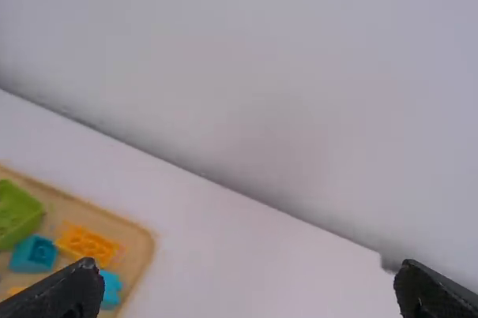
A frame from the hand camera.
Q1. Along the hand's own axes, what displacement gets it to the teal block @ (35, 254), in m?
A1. left: 0.230, down: 0.161, forward: 0.185

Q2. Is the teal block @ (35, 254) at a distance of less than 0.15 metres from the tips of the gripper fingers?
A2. nope

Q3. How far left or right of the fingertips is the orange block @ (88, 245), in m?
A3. left: 0.185

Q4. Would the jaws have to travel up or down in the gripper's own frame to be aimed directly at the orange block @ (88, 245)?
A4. down

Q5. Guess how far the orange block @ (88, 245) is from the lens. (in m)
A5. 0.358

